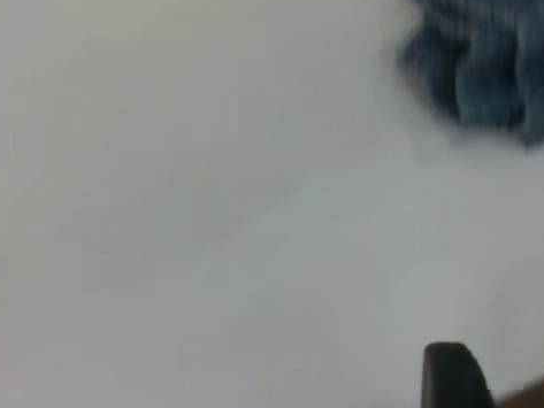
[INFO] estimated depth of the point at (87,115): 23.3 in
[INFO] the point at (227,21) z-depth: 23.3 in
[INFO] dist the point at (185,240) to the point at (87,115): 5.7 in
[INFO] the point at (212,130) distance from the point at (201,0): 4.8 in
